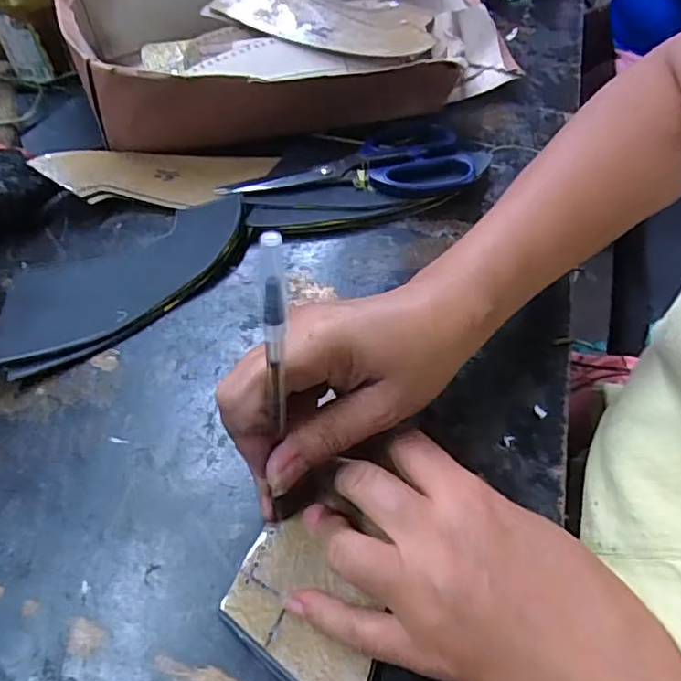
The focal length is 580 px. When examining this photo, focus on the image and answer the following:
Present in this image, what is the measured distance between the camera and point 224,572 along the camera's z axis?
0.922 feet

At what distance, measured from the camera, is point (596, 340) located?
2.128 ft

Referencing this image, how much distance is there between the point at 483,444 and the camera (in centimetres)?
31.5

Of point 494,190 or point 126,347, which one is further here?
point 494,190

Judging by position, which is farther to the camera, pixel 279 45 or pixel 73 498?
pixel 279 45

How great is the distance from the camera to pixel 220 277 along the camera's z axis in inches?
15.40

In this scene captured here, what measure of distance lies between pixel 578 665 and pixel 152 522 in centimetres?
20.0

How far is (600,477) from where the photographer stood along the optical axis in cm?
30.3

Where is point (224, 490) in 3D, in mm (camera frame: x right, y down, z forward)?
(-59, 76, 305)

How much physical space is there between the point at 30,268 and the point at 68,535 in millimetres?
186

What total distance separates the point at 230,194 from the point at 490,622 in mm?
320

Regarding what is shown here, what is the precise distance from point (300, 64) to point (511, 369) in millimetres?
311

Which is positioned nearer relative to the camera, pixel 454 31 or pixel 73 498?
pixel 73 498

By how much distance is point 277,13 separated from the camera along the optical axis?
1.620 ft

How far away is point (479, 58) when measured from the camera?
519 millimetres

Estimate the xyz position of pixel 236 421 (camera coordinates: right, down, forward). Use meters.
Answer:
(-0.040, 0.031, 0.231)

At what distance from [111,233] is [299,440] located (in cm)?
25.5

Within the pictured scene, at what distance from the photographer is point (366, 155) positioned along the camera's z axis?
44.1 centimetres

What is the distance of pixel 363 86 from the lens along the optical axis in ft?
1.418

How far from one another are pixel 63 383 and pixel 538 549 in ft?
0.888

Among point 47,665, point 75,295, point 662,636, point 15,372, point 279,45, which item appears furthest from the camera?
point 279,45

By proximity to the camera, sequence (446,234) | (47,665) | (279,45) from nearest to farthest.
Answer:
(47,665) < (446,234) < (279,45)

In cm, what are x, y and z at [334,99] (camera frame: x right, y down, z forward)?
(-0.5, -18.7, 44.2)
